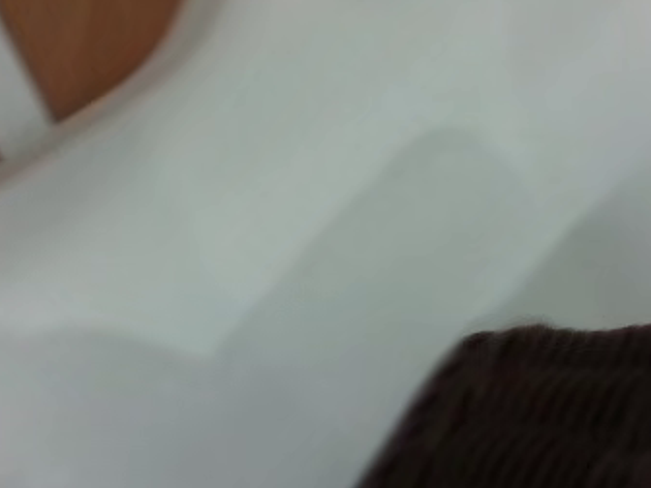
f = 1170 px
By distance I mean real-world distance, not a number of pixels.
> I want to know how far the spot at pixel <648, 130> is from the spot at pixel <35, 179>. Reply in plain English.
About 9.2 inches, straight-line.
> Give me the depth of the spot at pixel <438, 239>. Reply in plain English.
13.1 inches or so.
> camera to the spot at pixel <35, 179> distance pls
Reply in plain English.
9.8 inches, roughly.
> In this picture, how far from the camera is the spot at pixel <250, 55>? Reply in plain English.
Its depth is about 11.2 inches.
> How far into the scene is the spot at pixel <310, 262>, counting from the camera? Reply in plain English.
Somewhere near 11.8 inches.
